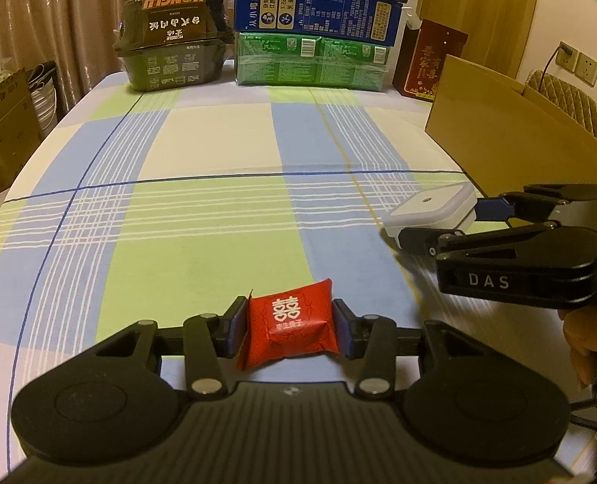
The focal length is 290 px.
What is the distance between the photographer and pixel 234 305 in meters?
0.130

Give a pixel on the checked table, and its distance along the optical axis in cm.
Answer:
(204, 152), 27.9 cm

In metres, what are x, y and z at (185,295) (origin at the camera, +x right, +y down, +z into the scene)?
(-0.072, 0.035, 0.171)

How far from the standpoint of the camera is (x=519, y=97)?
0.199m

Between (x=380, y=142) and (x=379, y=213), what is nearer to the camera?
(x=379, y=213)

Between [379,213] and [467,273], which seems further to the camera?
[379,213]

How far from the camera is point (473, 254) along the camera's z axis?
0.115 meters

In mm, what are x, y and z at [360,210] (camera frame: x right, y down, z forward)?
(54, -27, 244)

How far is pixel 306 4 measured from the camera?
329mm

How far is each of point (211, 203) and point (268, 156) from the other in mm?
88

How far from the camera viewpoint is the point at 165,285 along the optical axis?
0.570ft

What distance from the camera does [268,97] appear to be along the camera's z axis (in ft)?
1.285

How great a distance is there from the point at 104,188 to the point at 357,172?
256 mm

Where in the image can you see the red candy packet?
[291,328]

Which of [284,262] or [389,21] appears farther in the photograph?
[389,21]

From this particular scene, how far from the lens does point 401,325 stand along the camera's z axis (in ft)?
0.563

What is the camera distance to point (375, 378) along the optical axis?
0.065 m

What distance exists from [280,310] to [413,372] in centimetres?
8.8

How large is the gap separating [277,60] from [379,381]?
0.462 m
